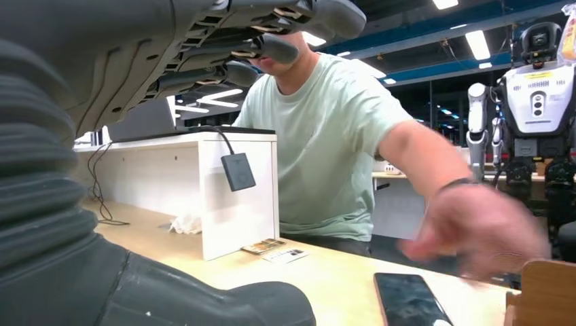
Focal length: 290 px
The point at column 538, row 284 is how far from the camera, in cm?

Roughly 17 cm.

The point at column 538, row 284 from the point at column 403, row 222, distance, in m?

Roughly 3.04 m.

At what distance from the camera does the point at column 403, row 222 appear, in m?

Roughly 2.98 m.

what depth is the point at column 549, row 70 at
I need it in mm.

Roughly 1601 mm.

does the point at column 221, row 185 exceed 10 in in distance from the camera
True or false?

True.

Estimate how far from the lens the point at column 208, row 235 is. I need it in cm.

Roughly 54 cm.

